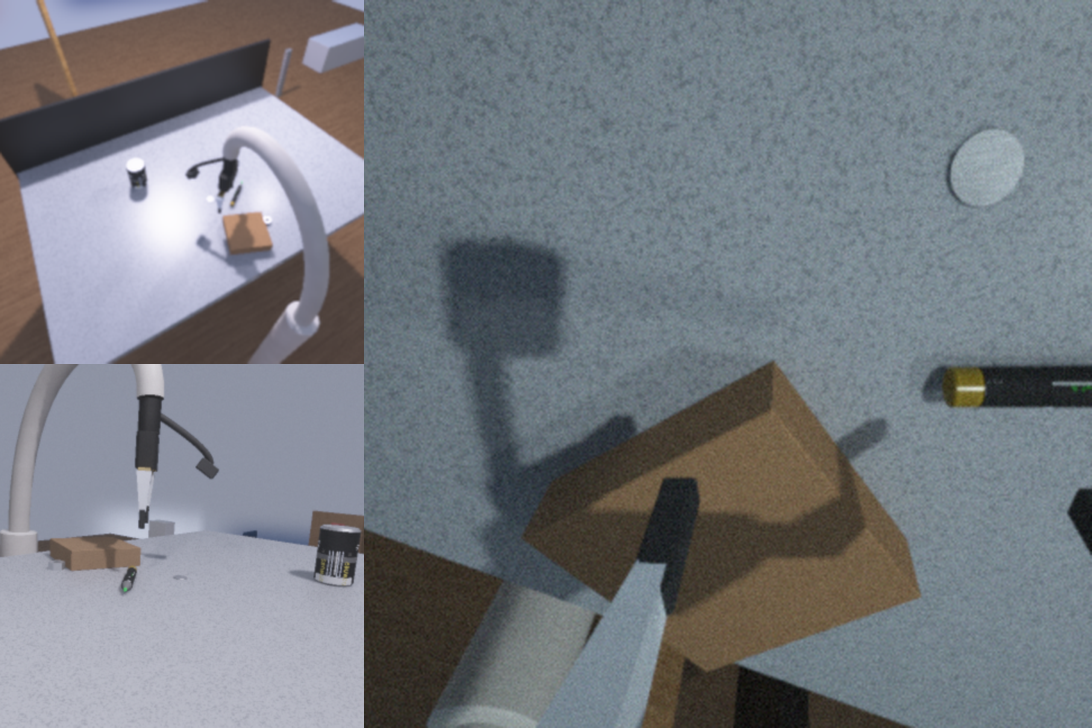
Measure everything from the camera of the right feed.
- Fingertips: closer than 22 centimetres to the box at <753, 530>? Yes or no?
- Yes
- Would the hand remain short of the coin at <985, 167> following a 4 centimetres forward move along its axis? Yes or no?
- Yes
- Give the straight-line distance between the marker at <1079, 386> and the tool tip. Answer in cm.
- About 11.8 centimetres
- need to line the fingers up with the coin at <985, 167>, which way, left or right?
- Right
